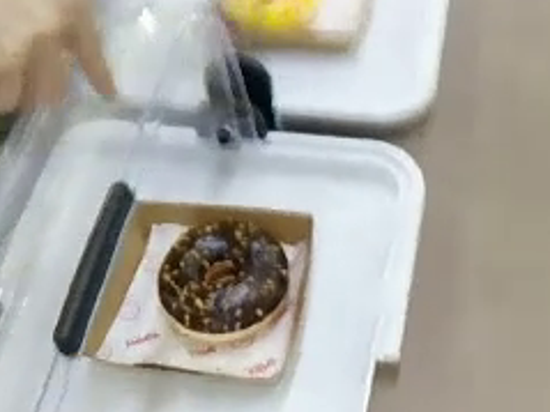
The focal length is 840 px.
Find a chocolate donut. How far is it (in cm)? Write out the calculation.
Location: (224, 277)
Edges: (159, 276), (288, 276)
Size in pixels = 288 - 159 = 129 px
Actual size: about 9.0 cm
Depth = focal length * actual size / size in pixels = 840 * 9.0 / 129 = 58.6 cm
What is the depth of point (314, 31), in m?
0.724
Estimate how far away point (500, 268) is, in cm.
59.8
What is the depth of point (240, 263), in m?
0.580
